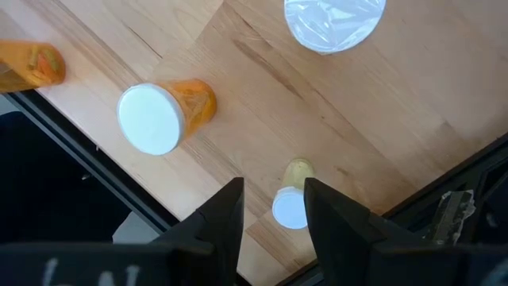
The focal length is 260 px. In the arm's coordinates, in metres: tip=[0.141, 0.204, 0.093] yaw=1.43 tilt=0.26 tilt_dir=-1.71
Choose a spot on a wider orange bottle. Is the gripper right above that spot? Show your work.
Wider orange bottle: pixel (32, 64)
Spot straight below the gripper: (300, 123)
Error right in the image ~ -0.217 m
Error up in the image ~ 0.043 m
Image right, in the arm's axes = (cos(yaw), sin(yaw)) = (cos(1.43), sin(1.43)) = (0.140, 0.990)
Image up, in the arm's axes = (-sin(yaw), cos(yaw)) = (-0.990, 0.140)
Move = error right * image right + error up * image up = -0.217 * (0.140, 0.990) + 0.043 * (-0.990, 0.140) = (-0.073, -0.209) m
New position = tip + move = (0.141, 0.204) + (-0.073, -0.209) = (0.068, -0.005) m
Length of the move = sqrt((-0.073)**2 + (-0.209)**2) = 0.221 m
Lined up (within 0.02 m)? 0.221 >= 0.02, so no
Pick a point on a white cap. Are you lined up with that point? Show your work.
White cap: pixel (148, 110)
Spot straight below the gripper: (300, 123)
Error right in the image ~ -0.084 m
Error up in the image ~ 0.021 m
Image right, in the arm's axes = (cos(yaw), sin(yaw)) = (cos(1.43), sin(1.43)) = (0.140, 0.990)
Image up, in the arm's axes = (-sin(yaw), cos(yaw)) = (-0.990, 0.140)
Move = error right * image right + error up * image up = -0.084 * (0.140, 0.990) + 0.021 * (-0.990, 0.140) = (-0.033, -0.080) m
New position = tip + move = (0.141, 0.204) + (-0.033, -0.080) = (0.108, 0.124) m
Length of the move = sqrt((-0.033)**2 + (-0.080)**2) = 0.087 m
Lined up (within 0.02 m)? 0.087 >= 0.02, so no
